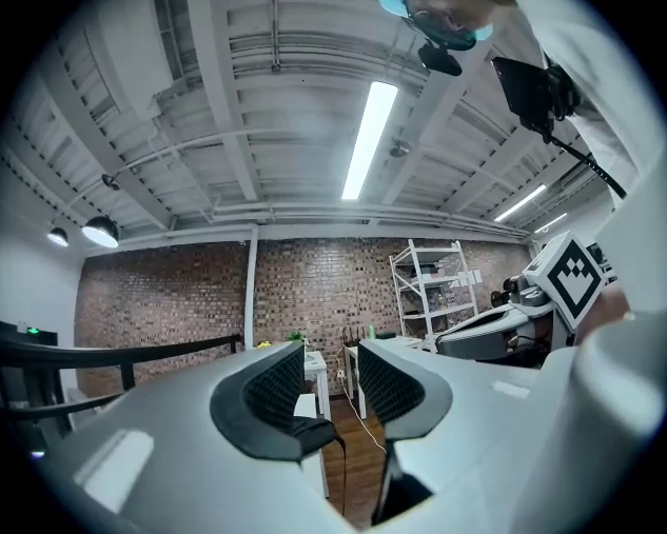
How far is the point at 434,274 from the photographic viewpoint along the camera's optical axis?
1.878 metres

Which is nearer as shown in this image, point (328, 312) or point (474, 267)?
point (328, 312)

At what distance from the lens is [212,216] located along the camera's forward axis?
1885 mm

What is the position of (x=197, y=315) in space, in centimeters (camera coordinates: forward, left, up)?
(180.1, 192.7, -69.5)

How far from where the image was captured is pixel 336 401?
5.499 feet

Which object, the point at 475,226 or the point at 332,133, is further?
the point at 475,226

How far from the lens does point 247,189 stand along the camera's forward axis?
1.693 m

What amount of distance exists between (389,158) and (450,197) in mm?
1697

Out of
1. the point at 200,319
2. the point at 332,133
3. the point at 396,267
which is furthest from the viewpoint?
the point at 396,267

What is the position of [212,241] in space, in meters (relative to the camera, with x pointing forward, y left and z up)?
(2.155, 1.931, 0.397)

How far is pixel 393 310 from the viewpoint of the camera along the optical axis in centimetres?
225.3

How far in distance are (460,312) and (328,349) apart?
97.25 inches

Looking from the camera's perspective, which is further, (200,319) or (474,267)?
(474,267)

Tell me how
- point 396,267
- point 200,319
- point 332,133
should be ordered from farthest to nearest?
point 396,267 > point 200,319 > point 332,133

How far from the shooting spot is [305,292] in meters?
2.168

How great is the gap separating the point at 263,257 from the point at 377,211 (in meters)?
1.867

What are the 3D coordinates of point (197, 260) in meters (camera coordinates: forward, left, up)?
(2.025, 2.111, 0.091)

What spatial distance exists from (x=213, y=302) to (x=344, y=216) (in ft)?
7.461

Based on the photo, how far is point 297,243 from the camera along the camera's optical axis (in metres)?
2.385

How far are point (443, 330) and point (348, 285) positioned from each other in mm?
1808

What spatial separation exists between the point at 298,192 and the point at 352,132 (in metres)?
1.174

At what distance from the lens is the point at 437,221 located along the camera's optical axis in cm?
256.6

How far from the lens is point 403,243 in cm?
267.6
